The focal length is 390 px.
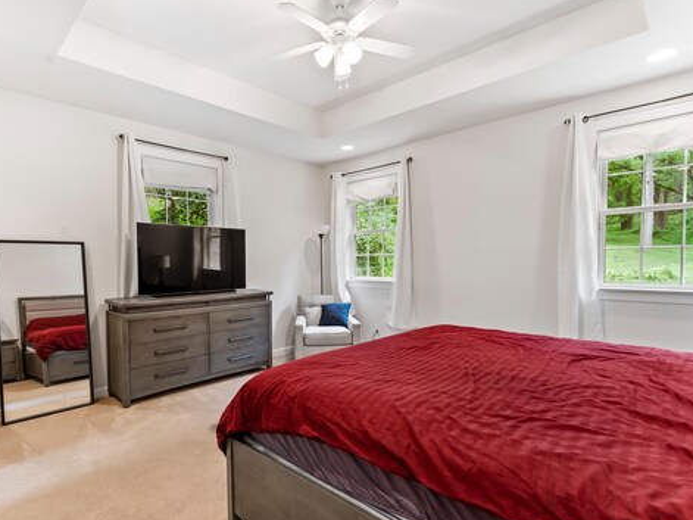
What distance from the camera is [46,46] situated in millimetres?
2379

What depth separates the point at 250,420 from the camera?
5.44 ft

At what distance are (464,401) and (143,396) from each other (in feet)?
9.76

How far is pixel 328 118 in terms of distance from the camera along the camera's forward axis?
4251 millimetres

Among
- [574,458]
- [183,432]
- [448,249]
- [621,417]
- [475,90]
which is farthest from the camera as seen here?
[448,249]

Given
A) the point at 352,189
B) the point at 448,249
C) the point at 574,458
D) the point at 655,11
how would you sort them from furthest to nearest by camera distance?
1. the point at 352,189
2. the point at 448,249
3. the point at 655,11
4. the point at 574,458

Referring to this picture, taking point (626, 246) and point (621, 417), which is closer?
point (621, 417)

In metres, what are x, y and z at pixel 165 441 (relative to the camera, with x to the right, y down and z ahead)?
(-1.26, 1.25, 2.61)

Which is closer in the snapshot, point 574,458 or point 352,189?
point 574,458

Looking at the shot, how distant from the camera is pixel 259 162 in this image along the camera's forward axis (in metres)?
4.74

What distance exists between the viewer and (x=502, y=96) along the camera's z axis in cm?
336

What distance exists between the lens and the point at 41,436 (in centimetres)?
261

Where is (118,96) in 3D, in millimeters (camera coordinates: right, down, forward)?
(-1892, -1350, 3102)

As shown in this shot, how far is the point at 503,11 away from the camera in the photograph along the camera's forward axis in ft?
8.89

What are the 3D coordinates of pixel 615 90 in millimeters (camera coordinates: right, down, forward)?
(2169, -1376, 3337)

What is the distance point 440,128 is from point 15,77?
12.1 feet

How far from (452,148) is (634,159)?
1.56m

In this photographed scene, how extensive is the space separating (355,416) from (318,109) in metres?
3.64

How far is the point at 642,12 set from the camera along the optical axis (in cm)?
248

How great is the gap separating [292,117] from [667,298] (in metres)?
3.57

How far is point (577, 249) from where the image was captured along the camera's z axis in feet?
11.1

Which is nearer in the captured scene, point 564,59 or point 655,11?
point 655,11

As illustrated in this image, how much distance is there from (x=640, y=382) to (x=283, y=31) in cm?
295
